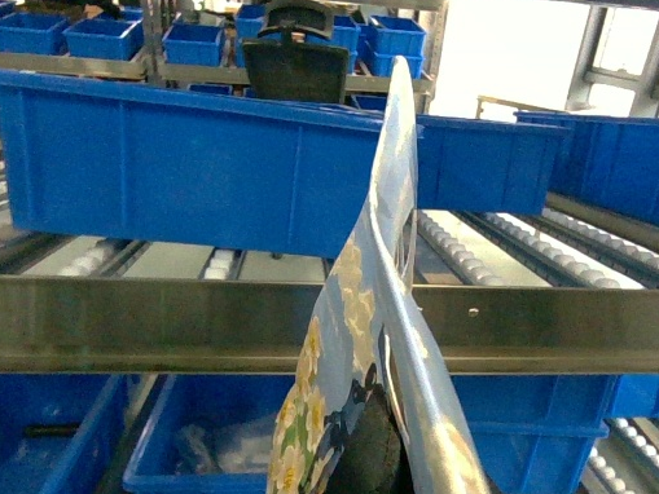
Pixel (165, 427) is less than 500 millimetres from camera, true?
No
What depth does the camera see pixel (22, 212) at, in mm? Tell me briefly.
The distance between the lens and pixel (22, 212) is 615 millimetres.
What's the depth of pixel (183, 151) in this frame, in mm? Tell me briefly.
Measured from the camera, pixel (183, 151) is 599 millimetres away.
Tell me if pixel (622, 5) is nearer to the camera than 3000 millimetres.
Yes
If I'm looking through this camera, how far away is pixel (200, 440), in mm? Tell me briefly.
The camera is separated from pixel (200, 440) by 1072 millimetres.
